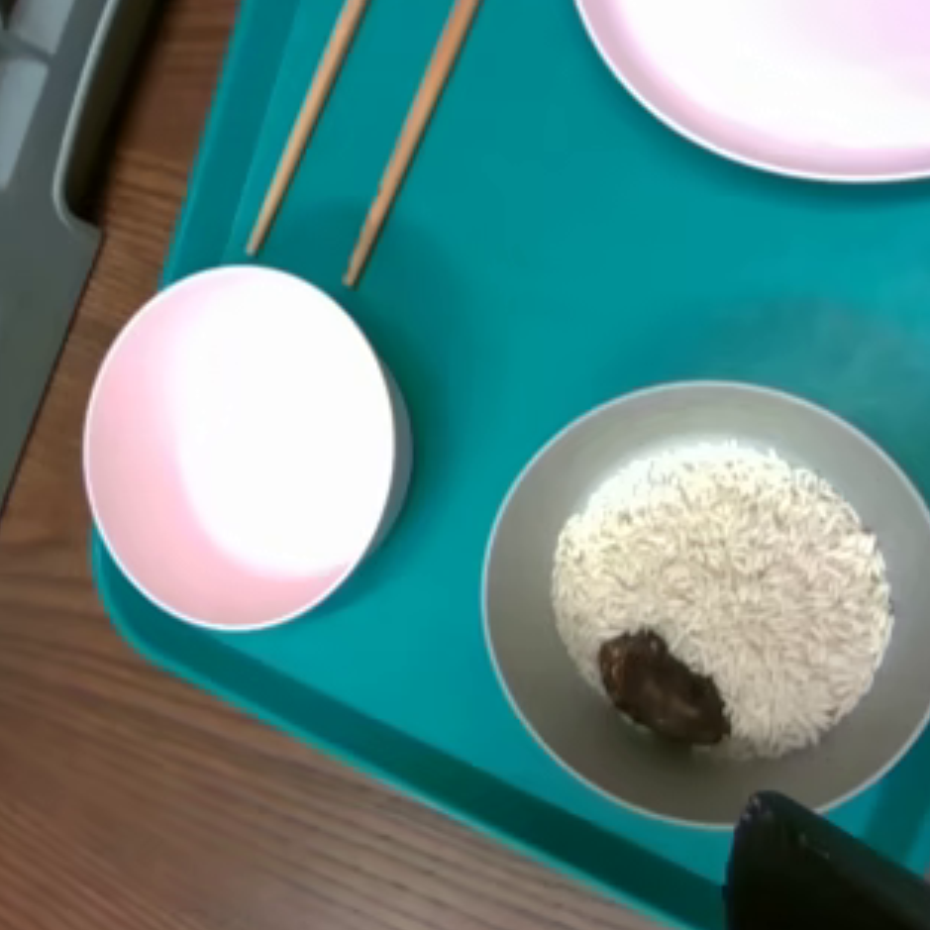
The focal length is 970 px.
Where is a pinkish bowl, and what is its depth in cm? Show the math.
Location: (245, 429)
Edge pixels: (121, 329), (355, 563)
Size in the image = sqrt((355 - 121)**2 + (563 - 329)**2) = 331 px
Physical size ~ 11.5 cm
Distance = focal length * physical size / size in the image = 970 * 11.5 / 331 = 33.7 cm
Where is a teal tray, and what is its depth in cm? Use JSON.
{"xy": [601, 265], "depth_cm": 31.2}
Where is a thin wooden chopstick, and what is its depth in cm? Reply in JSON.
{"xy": [396, 167], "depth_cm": 33.7}
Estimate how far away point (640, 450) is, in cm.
29.6
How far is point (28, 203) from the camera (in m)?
0.36
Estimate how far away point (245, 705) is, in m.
0.35
